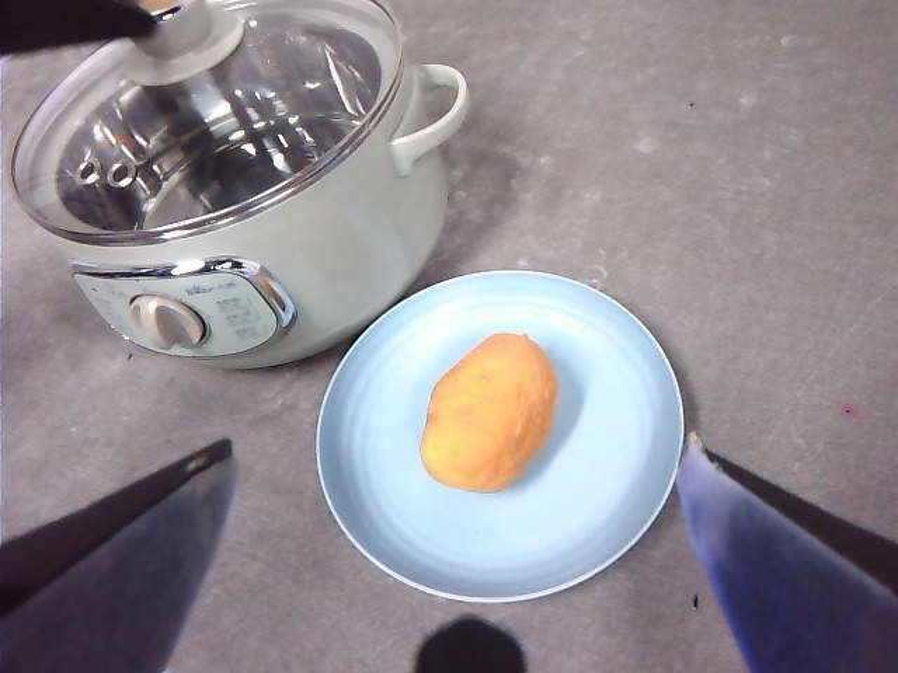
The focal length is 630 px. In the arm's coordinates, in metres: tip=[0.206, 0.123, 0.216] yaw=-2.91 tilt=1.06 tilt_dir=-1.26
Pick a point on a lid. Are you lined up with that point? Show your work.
Lid: pixel (191, 125)
Where the gripper would land if lowered straight down: (521, 668)
Offset right in the picture ≈ -0.217 m
Offset up in the picture ≈ 0.349 m
Picture right, in the arm's axes = (cos(yaw), sin(yaw)) = (cos(-2.91), sin(-2.91)) = (-0.973, -0.230)
Picture up, in the arm's axes = (-sin(yaw), cos(yaw)) = (0.230, -0.973)
Move = offset right × picture right + offset up × picture up = -0.217 × (-0.973, -0.230) + 0.349 × (0.230, -0.973) = (0.291, -0.290) m
New position = tip + move = (0.206, 0.123) + (0.291, -0.290) = (0.497, -0.167) m
Distance to move = √(0.291² + (-0.290)²) = 0.411 m
Lined up (within 0.02 m)? 0.411 ≥ 0.02, so no
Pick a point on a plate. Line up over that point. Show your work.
Plate: pixel (528, 540)
Where the gripper would land if lowered straight down: (521, 668)
Offset right in the picture ≈ 0.006 m
Offset up in the picture ≈ 0.058 m
Picture right, in the arm's axes = (cos(yaw), sin(yaw)) = (cos(-2.91), sin(-2.91)) = (-0.973, -0.230)
Picture up, in the arm's axes = (-sin(yaw), cos(yaw)) = (0.230, -0.973)
Move = offset right × picture right + offset up × picture up = 0.006 × (-0.973, -0.230) + 0.058 × (0.230, -0.973) = (0.008, -0.058) m
New position = tip + move = (0.206, 0.123) + (0.008, -0.058) = (0.214, 0.065) m
Distance to move = √(0.008² + (-0.058)²) = 0.059 m
Lined up before moving (within 0.02 m)? 0.059 ≥ 0.02, so no
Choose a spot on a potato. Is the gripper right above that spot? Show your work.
Potato: pixel (491, 414)
Where the gripper would land if lowered straight down: (521, 668)
Offset right in the picture ≈ -0.005 m
Offset up in the picture ≈ 0.100 m
Picture right, in the arm's axes = (cos(yaw), sin(yaw)) = (cos(-2.91), sin(-2.91)) = (-0.973, -0.230)
Picture up, in the arm's axes = (-sin(yaw), cos(yaw)) = (0.230, -0.973)
Move = offset right × picture right + offset up × picture up = -0.005 × (-0.973, -0.230) + 0.100 × (0.230, -0.973) = (0.028, -0.096) m
New position = tip + move = (0.206, 0.123) + (0.028, -0.096) = (0.234, 0.027) m
Distance to move = √(0.028² + (-0.096)²) = 0.100 m
Lined up (within 0.02 m)? 0.100 ≥ 0.02, so no
